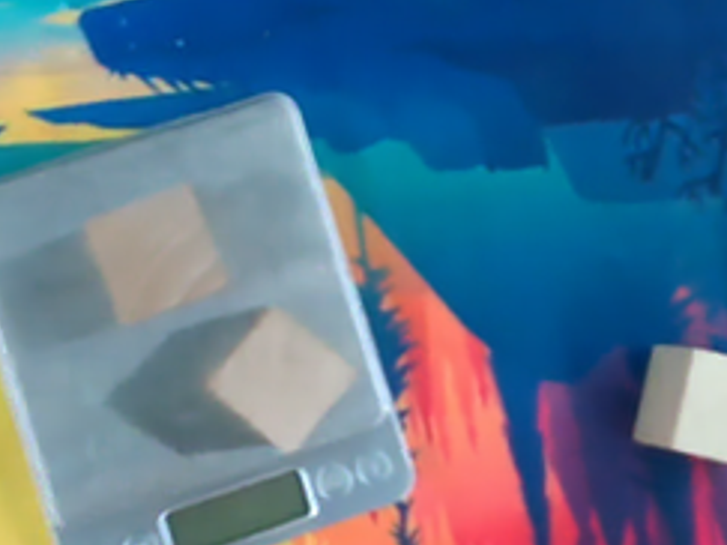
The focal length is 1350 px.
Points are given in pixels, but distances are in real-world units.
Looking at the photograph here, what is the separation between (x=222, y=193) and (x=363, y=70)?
6.1 centimetres

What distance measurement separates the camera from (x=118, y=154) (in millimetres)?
386

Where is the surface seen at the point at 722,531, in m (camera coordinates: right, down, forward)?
(0.110, 0.080, 0.431)

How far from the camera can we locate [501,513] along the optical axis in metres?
0.418

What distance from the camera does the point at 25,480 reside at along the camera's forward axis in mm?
390

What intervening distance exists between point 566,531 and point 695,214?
106mm

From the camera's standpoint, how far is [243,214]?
0.391m

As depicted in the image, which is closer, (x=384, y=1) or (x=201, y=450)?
(x=201, y=450)

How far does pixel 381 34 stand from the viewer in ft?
1.362

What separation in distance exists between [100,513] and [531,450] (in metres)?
0.133

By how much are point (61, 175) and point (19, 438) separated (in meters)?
0.079

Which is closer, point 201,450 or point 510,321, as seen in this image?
point 201,450

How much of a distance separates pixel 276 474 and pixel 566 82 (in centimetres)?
15.0

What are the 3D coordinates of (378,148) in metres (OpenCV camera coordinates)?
(0.004, -0.038, 0.414)

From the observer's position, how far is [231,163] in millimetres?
391

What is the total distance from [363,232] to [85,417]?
10.1 centimetres

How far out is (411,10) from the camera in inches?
16.41

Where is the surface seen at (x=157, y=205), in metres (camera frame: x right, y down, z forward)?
(-0.055, -0.018, 0.355)

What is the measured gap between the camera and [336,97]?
1.351 feet

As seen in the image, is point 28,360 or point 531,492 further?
point 531,492

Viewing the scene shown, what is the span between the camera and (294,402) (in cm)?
36.0
